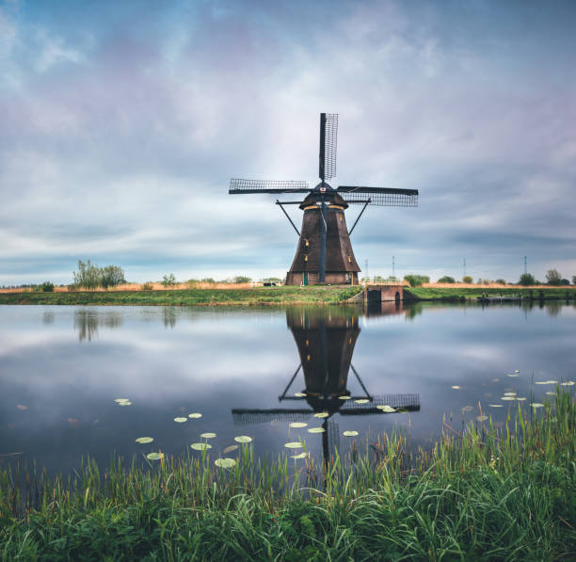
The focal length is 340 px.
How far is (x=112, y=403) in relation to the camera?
5816 millimetres

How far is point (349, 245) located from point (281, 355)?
2180cm

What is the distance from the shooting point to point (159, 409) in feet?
17.8

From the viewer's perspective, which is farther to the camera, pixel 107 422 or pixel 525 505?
pixel 107 422

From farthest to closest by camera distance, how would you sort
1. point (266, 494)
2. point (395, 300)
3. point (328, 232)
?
point (395, 300)
point (328, 232)
point (266, 494)

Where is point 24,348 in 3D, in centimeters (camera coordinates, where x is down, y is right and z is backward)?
(216, -838, -1072)

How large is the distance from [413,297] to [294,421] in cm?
3536

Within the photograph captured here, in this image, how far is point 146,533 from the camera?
234 centimetres

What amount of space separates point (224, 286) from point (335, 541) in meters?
32.2

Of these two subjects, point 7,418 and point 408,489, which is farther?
point 7,418

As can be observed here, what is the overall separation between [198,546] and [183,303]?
2746 cm

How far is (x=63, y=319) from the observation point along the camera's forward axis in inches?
747

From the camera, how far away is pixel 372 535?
95.2 inches

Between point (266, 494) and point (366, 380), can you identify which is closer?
point (266, 494)

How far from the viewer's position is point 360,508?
2535mm

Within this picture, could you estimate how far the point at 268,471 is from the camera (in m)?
3.19

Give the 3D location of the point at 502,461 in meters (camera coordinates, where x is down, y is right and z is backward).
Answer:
(1.84, 2.19, -3.43)

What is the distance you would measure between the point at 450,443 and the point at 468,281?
2336 inches

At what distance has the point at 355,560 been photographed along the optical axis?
2.17 meters

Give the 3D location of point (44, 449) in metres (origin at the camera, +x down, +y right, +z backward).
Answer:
(2.06, -2.98, -4.12)

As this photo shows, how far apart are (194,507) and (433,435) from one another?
10.2ft

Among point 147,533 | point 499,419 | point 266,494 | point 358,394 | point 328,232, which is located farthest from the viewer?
point 328,232

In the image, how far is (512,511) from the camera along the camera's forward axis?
251 centimetres
